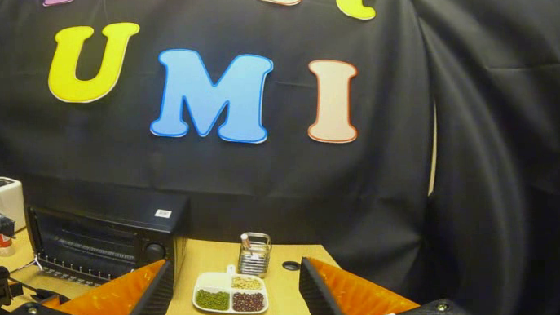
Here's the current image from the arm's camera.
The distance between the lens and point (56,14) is 555 millimetres.
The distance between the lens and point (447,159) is 810 millimetres.
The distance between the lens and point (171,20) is 679 millimetres.
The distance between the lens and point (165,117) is 685 millimetres.
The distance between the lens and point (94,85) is 631 millimetres.
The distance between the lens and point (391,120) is 845 millimetres.
